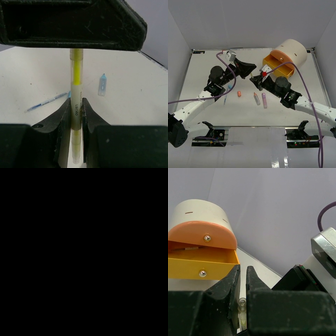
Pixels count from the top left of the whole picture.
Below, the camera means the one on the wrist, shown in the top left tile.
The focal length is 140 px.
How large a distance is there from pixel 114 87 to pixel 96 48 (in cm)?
44.6

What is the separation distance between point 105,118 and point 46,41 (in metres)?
0.39

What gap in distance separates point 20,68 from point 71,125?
1.636 feet

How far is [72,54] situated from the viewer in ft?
0.32

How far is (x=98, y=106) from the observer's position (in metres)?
0.46

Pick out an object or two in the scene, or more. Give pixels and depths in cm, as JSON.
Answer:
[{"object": "blue cap", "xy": [102, 85], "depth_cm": 49.7}]

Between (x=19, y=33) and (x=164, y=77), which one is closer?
(x=19, y=33)

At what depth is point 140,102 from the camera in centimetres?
47.4

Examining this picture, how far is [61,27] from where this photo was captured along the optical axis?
8.0 centimetres

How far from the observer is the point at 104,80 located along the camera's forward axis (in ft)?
1.68

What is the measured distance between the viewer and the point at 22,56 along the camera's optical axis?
0.59 metres

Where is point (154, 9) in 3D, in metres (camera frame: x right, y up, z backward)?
(0.285, 0.299, -0.551)

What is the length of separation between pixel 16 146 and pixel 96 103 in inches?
17.26

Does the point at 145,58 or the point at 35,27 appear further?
the point at 145,58

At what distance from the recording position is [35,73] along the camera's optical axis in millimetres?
533

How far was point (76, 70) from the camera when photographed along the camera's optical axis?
4.08 inches

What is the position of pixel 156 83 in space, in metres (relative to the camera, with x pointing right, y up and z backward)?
(0.284, 0.002, -0.534)

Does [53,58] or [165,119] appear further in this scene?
[53,58]
